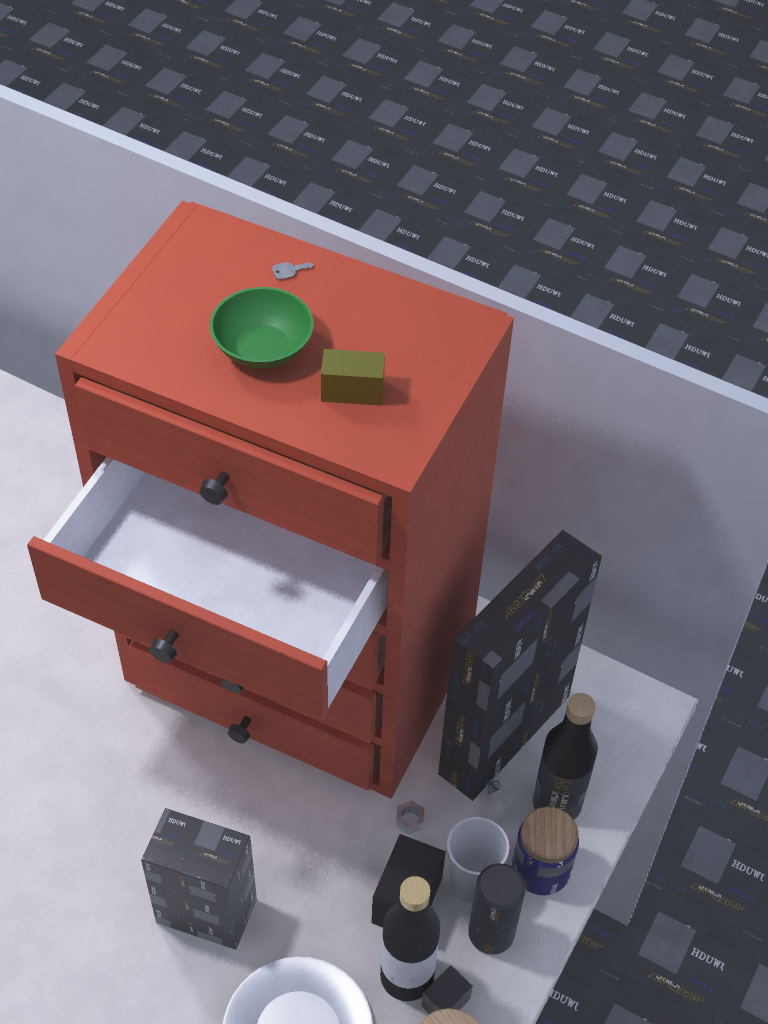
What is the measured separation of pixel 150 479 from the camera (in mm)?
1676

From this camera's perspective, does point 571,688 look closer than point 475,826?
No

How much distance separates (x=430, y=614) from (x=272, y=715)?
0.262 meters

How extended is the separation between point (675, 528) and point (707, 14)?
2890mm

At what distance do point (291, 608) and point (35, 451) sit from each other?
28.80 inches

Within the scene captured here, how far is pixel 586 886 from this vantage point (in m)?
1.800

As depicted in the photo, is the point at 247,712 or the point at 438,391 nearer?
the point at 438,391

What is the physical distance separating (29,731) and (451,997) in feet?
2.009

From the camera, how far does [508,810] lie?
183.1 centimetres

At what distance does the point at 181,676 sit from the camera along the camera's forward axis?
1842 mm

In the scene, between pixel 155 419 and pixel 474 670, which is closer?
pixel 155 419

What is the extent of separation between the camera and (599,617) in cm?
210.4

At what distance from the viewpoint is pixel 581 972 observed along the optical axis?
268.2 centimetres

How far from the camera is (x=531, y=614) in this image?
1.658 m

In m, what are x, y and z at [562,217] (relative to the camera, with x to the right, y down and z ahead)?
(0.440, -0.727, 3.832)

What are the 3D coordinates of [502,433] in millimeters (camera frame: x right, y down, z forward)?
(147, -97, 1927)

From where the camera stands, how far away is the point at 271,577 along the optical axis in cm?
160.3
